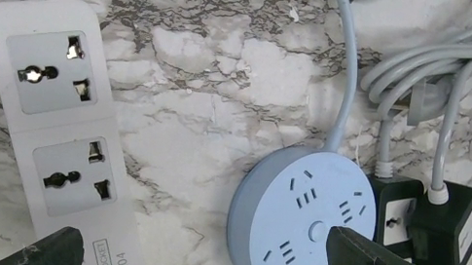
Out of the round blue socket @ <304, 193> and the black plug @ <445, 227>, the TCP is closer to the round blue socket.
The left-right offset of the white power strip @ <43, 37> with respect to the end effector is 7 cm left.
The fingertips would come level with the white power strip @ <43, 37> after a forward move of 9 cm.
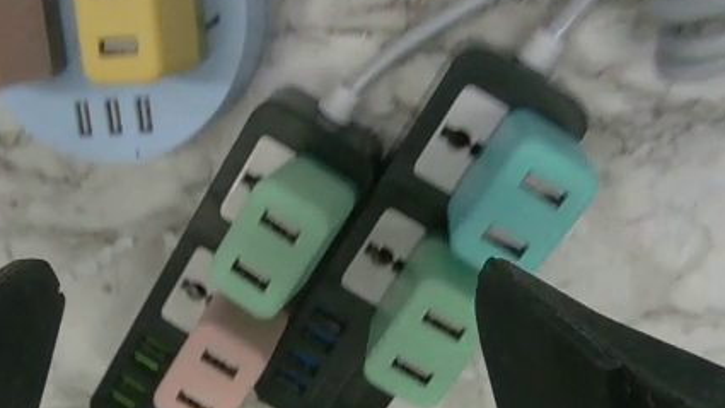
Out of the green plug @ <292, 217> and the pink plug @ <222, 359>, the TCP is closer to the green plug.
